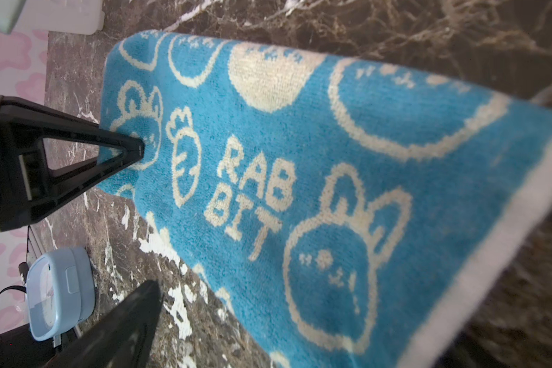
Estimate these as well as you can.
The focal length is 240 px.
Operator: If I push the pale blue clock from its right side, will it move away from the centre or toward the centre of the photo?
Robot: away from the centre
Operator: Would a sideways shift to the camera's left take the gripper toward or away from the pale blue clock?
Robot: toward
